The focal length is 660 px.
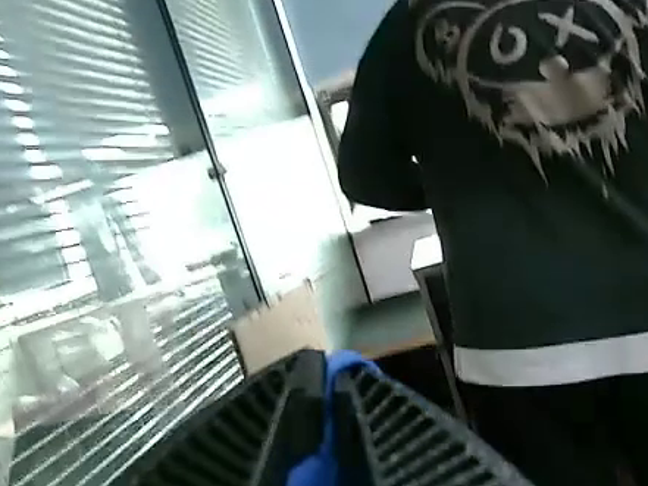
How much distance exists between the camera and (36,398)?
2.893 ft

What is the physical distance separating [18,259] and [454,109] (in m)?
0.625

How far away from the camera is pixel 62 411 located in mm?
919

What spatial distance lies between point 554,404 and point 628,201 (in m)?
0.283

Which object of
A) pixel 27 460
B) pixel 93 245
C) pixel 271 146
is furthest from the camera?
pixel 271 146

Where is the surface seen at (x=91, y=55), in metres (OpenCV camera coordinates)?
(-0.435, -0.353, 1.286)

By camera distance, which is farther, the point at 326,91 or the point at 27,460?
the point at 326,91

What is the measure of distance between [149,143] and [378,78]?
60.7 cm

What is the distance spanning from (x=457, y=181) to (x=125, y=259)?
0.608m

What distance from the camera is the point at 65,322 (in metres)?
0.984

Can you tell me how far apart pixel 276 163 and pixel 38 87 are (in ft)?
3.477

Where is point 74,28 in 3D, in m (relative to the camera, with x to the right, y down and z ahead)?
(-0.455, -0.392, 1.254)

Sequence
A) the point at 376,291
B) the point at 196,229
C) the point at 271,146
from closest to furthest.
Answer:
the point at 196,229 < the point at 271,146 < the point at 376,291

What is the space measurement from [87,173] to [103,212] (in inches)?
2.71

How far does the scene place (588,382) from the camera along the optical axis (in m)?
0.853

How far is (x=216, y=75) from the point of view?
1873 millimetres

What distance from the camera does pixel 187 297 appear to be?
1332 millimetres

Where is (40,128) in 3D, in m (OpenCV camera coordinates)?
(-0.442, -0.179, 1.071)

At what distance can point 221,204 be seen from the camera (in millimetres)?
1620

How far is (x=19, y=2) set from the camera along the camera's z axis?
3.690 ft

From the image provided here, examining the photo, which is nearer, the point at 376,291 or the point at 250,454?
the point at 250,454

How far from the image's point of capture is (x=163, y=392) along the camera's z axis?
1.153 m

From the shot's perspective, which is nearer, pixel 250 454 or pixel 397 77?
pixel 250 454
